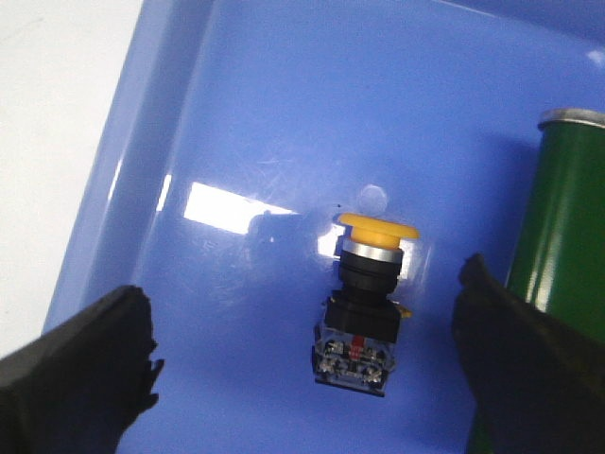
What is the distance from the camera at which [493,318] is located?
9.3 cm

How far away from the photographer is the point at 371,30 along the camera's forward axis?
25.0 cm

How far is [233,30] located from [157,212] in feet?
0.343

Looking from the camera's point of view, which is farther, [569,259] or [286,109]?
[286,109]

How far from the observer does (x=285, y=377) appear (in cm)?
23.8

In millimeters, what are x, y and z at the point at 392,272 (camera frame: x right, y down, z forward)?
(41, 31, 214)

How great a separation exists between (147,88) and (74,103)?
2.21 inches

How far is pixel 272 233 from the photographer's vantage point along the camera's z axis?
0.243 metres

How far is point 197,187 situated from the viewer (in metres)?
0.244

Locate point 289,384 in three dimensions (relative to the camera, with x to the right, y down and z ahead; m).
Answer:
(-0.007, 0.091, 0.238)

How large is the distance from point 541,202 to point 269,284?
0.433 feet

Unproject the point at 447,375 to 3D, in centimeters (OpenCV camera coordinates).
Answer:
(7.4, 8.7, 23.9)

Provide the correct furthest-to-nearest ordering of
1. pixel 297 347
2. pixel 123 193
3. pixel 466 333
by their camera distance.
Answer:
1. pixel 297 347
2. pixel 123 193
3. pixel 466 333

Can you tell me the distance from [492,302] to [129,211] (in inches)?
7.12

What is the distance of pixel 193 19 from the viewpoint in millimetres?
235

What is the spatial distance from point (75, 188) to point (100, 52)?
0.074m

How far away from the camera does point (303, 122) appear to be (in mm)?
247

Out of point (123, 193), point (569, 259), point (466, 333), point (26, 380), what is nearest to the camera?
point (26, 380)

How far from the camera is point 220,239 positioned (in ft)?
0.795

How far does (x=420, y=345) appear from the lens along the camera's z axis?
240mm

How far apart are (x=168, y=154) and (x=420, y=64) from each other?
14.1cm

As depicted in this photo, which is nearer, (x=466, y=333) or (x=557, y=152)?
(x=466, y=333)
